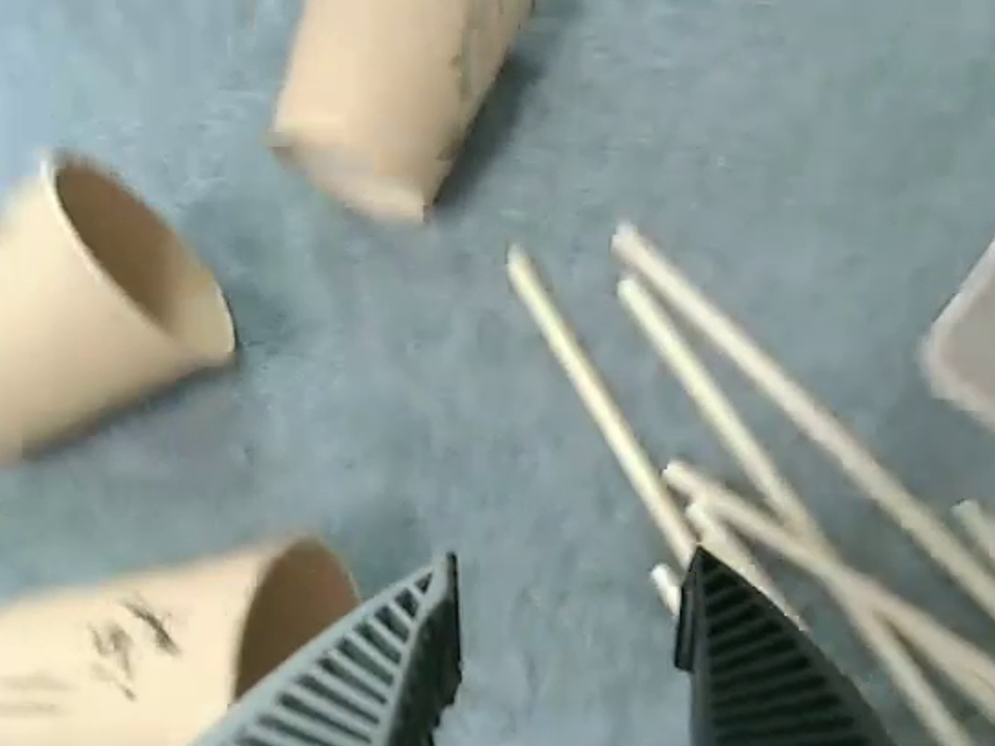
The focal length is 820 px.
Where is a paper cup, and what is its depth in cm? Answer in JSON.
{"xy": [92, 310], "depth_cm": 22.6}
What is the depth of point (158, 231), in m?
0.280
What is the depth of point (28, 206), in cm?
22.5
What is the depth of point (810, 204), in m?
0.280
